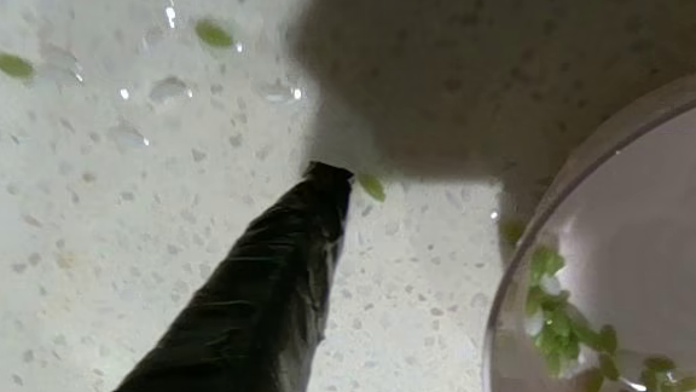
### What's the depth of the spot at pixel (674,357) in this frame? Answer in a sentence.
In this image, the depth of the spot at pixel (674,357) is roughly 193 millimeters.

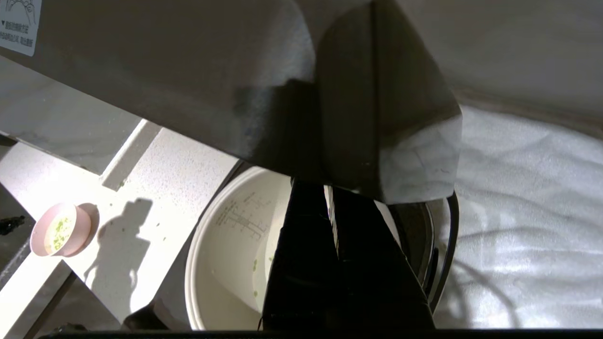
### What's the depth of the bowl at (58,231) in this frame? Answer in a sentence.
In this image, the depth of the bowl at (58,231) is roughly 679 millimeters.

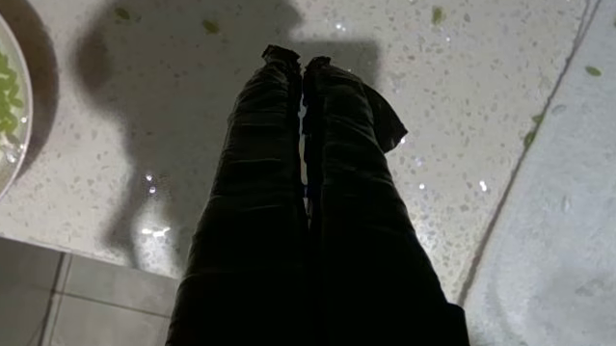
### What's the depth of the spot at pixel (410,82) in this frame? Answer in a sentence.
In this image, the depth of the spot at pixel (410,82) is roughly 337 millimeters.

